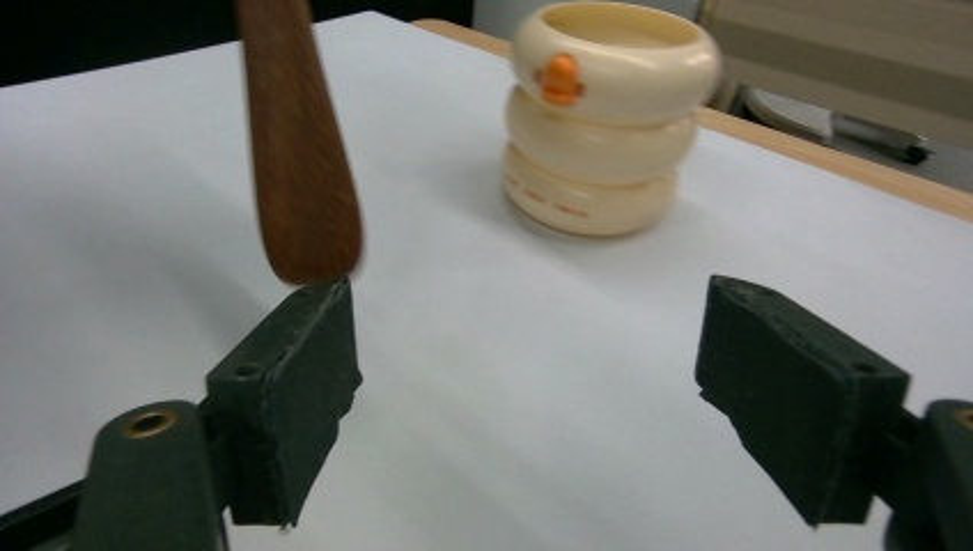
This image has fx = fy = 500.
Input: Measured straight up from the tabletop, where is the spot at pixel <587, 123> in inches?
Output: Its height is 2.6 in.
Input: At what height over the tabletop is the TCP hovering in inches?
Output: The drop is 3.4 in.
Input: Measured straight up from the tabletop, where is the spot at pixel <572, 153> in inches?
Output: Its height is 2.0 in.
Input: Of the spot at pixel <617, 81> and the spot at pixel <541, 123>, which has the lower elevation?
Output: The spot at pixel <541, 123> is lower.
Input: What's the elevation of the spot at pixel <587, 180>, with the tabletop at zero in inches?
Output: It's 1.5 in up.
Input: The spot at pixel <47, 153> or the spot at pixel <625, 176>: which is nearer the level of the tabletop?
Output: It's the spot at pixel <47, 153>.
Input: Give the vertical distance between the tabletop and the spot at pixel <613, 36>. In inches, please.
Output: Its height is 3.4 in.
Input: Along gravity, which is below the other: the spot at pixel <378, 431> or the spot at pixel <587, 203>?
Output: The spot at pixel <378, 431> is lower.
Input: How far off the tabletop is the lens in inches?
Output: The camera is at 6.6 in.
